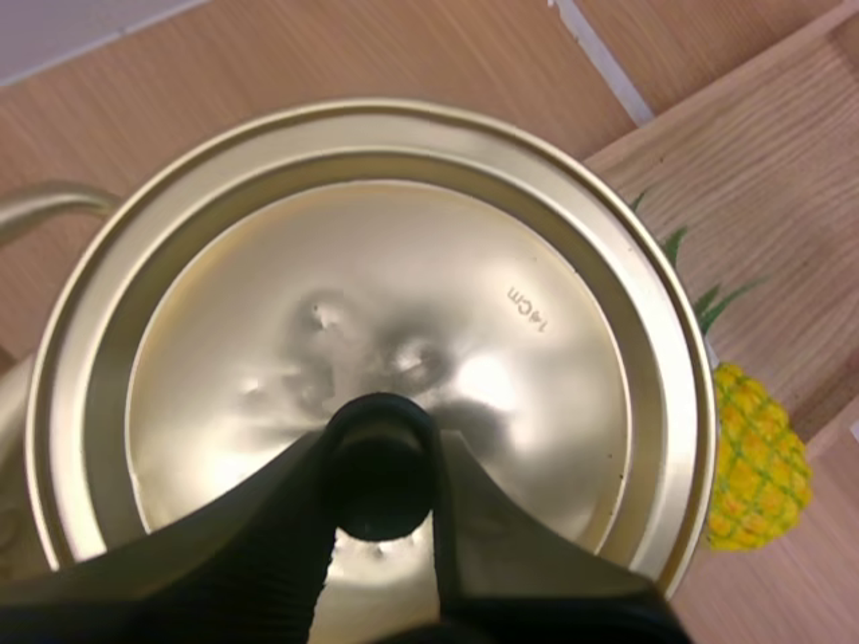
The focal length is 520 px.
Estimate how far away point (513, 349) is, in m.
0.143
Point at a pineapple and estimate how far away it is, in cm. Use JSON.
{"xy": [754, 458], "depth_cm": 16.8}
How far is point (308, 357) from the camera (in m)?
0.138
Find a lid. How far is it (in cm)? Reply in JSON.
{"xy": [537, 337], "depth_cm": 14.3}
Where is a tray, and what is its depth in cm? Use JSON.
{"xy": [752, 201], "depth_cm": 25.3}
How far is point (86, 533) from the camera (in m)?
0.122
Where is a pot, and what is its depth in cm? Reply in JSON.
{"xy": [47, 204], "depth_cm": 11.5}
